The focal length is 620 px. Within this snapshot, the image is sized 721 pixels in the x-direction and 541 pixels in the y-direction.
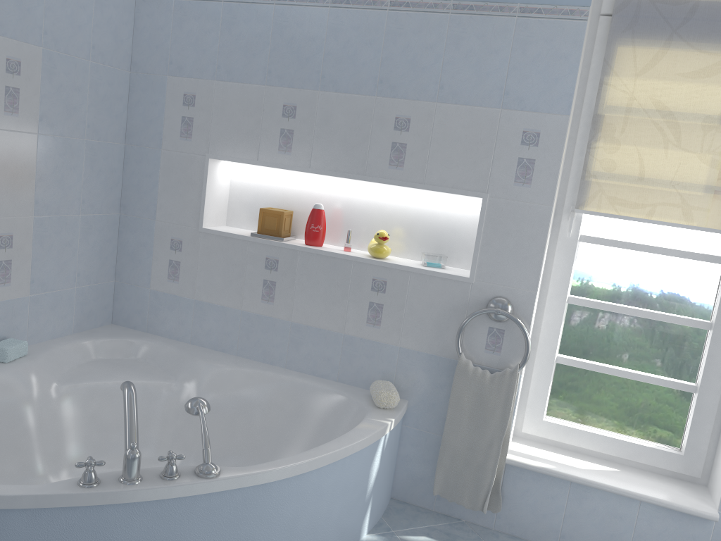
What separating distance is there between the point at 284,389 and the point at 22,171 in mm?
1373

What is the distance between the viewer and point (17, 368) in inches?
95.2

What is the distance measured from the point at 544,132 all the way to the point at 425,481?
58.8 inches

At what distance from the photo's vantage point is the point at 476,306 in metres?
2.48

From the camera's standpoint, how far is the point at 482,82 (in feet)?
7.82

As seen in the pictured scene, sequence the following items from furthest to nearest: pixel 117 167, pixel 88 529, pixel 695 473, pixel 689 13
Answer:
pixel 117 167, pixel 695 473, pixel 689 13, pixel 88 529

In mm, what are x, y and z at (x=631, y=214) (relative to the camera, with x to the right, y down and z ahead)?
(1046, -216, 2413)

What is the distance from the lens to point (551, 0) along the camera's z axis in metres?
2.27

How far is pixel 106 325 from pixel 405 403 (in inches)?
60.6

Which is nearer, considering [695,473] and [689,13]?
[689,13]

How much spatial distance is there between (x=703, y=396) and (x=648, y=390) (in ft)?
0.62

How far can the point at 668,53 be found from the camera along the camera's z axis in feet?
7.58

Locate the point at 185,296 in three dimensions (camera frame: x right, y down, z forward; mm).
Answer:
(-825, 121, 2945)

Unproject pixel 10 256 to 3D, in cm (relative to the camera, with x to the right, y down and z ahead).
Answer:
(-139, -6, 248)

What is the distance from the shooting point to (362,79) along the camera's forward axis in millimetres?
2542

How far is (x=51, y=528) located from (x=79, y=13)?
2011 mm

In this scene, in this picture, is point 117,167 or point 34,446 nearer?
point 34,446

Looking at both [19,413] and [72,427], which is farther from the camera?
[72,427]

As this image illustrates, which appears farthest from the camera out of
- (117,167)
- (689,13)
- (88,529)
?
(117,167)

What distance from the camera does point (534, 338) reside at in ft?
8.61

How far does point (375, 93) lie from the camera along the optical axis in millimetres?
2529

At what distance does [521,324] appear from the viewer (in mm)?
2385

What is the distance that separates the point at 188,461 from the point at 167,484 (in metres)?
0.92
